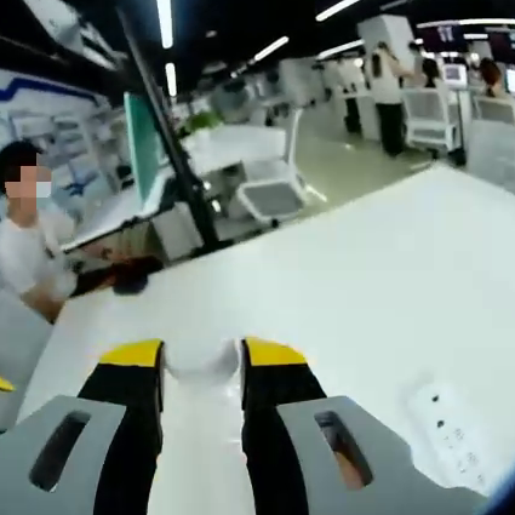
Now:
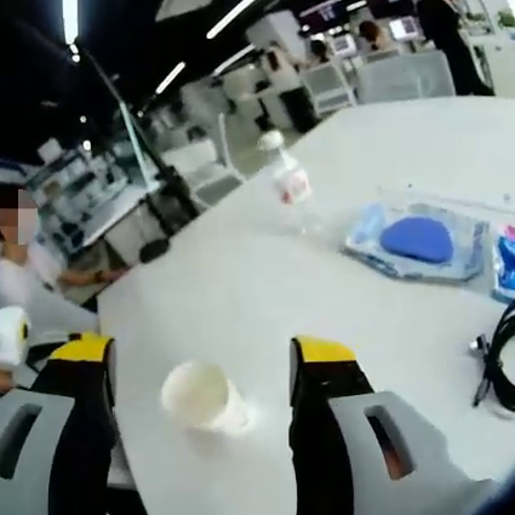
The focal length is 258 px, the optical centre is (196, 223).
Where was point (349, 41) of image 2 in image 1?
[461, 73]
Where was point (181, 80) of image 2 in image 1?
[281, 54]
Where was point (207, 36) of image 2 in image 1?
[316, 18]
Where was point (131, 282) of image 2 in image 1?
[95, 308]
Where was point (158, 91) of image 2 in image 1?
[256, 58]
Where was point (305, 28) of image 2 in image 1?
[419, 41]
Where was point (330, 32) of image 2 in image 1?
[443, 54]
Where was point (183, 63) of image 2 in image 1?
[286, 38]
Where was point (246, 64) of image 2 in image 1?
[353, 57]
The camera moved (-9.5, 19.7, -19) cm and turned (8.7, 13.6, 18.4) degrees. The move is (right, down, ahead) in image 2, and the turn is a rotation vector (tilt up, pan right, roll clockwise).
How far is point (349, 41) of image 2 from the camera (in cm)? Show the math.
Match in image 1: (461, 73)
Lens distortion: too large to triangulate
Depth ~ 219.9 cm
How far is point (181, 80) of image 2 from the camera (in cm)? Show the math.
Match in image 1: (281, 54)
Lens distortion: too large to triangulate
Depth ~ 400.5 cm
